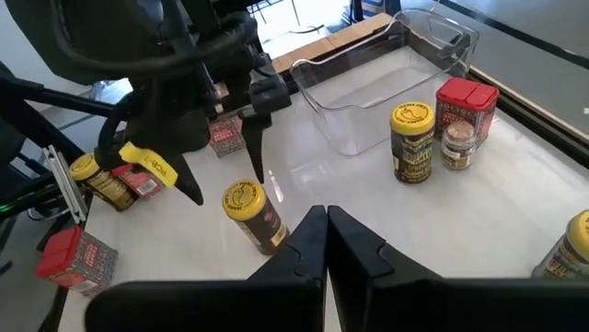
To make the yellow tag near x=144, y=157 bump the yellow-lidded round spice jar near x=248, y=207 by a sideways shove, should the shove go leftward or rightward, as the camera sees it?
rightward

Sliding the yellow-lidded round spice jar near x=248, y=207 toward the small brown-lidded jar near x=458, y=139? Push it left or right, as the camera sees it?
right

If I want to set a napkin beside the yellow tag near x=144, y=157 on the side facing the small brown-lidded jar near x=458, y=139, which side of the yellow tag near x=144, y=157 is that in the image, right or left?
right

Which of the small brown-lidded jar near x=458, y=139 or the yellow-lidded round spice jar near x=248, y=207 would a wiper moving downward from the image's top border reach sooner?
the small brown-lidded jar

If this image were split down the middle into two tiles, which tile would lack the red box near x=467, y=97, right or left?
left

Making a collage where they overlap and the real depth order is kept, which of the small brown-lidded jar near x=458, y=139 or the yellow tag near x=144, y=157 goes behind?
the small brown-lidded jar

